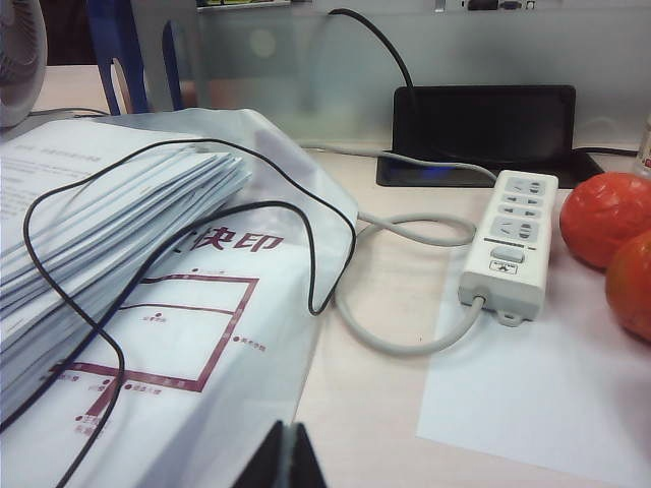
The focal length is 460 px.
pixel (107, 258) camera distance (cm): 31
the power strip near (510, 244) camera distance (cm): 35
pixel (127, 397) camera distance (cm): 25
